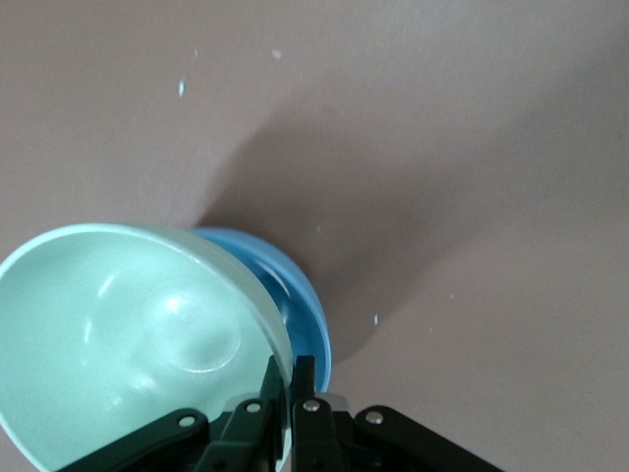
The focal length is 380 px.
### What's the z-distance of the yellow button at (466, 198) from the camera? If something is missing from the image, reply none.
none

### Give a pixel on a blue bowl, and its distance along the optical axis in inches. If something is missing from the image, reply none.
(295, 295), 8.1 inches

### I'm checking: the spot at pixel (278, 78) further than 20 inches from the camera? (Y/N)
N

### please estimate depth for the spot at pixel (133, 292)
7.3 inches

